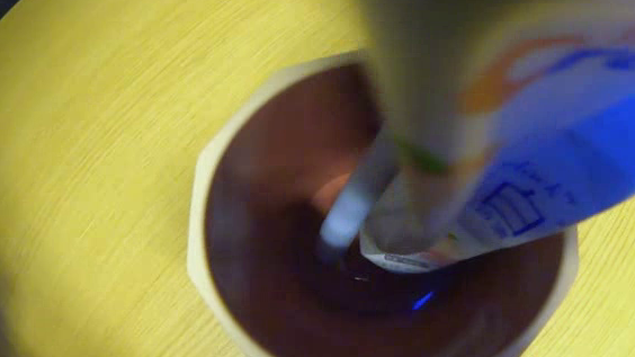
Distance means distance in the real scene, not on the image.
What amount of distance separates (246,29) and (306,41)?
0.141 ft

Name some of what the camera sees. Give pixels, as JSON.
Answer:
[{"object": "cup", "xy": [241, 123]}, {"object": "toothbrush", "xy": [351, 207]}]

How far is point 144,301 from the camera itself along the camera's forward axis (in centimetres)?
16.9

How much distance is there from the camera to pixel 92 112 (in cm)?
21.1

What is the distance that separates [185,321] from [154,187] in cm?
8.1

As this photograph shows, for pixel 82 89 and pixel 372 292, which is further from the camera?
pixel 82 89

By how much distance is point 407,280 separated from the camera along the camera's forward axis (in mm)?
141

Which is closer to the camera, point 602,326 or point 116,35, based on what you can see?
point 602,326

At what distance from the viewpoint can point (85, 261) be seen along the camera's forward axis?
0.595ft

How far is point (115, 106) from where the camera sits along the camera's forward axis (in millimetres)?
206

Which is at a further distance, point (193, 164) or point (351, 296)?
point (193, 164)

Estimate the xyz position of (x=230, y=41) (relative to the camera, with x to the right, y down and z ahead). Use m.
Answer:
(-0.057, -0.095, 0.205)

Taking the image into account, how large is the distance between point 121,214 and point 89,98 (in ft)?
0.346

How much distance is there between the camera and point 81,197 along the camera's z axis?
7.67 inches

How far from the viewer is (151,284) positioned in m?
0.171

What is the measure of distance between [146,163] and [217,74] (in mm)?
70

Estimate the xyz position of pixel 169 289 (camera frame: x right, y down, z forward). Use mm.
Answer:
(-79, 65, 169)

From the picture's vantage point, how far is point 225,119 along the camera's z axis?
189 millimetres
